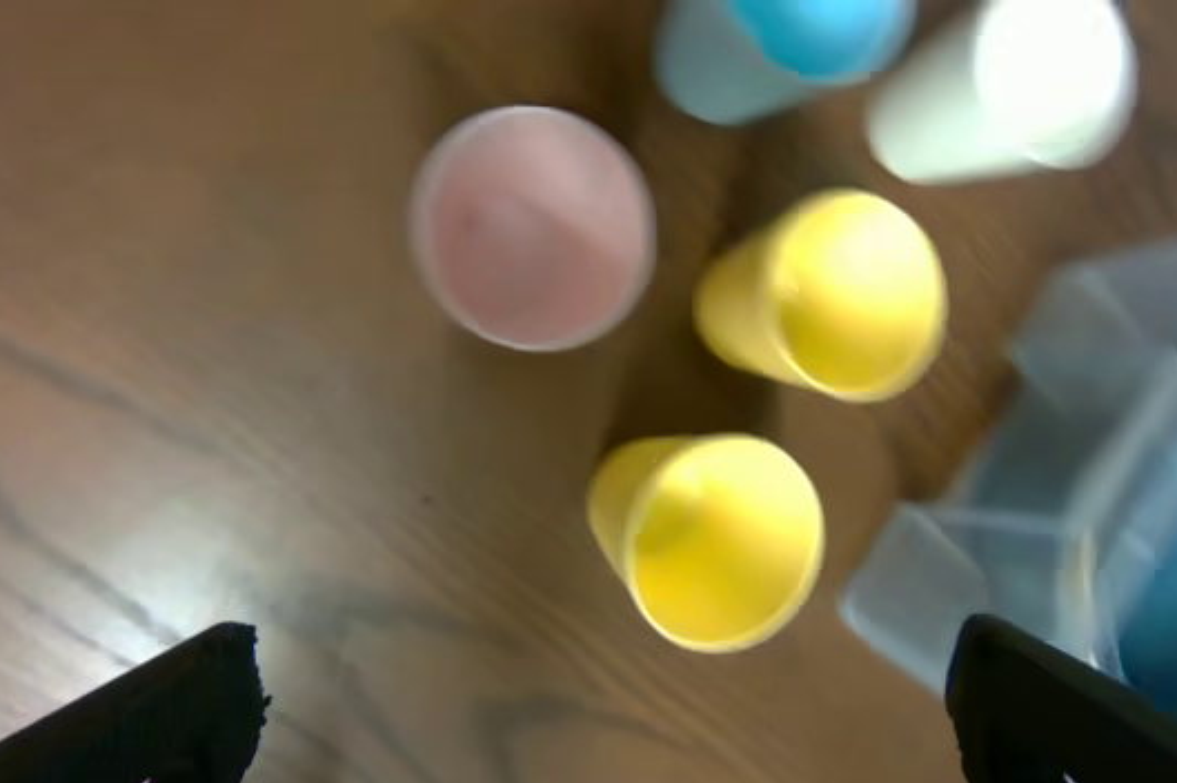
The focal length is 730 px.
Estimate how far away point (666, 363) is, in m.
0.335
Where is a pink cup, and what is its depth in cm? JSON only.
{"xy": [532, 228], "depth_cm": 31.0}
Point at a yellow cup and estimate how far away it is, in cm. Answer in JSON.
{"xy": [713, 537], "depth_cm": 32.4}
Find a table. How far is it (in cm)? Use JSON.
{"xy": [139, 445], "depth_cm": 27.4}
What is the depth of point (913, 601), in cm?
34.3
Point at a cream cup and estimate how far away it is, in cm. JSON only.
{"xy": [997, 90], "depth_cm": 28.5}
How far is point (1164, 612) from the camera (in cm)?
37.8
